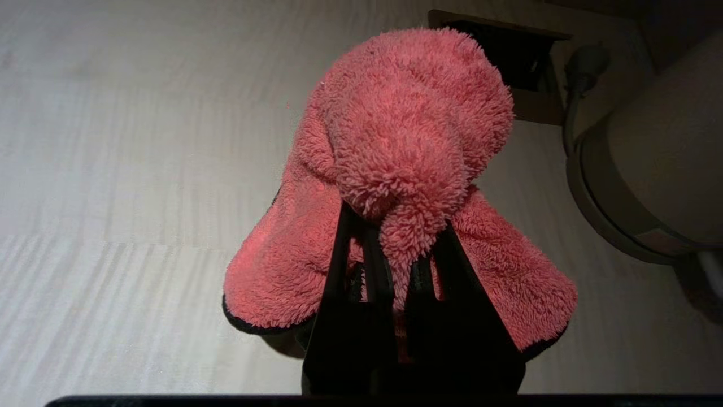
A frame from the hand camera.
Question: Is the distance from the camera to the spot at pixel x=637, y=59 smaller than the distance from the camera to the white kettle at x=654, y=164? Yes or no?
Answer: No

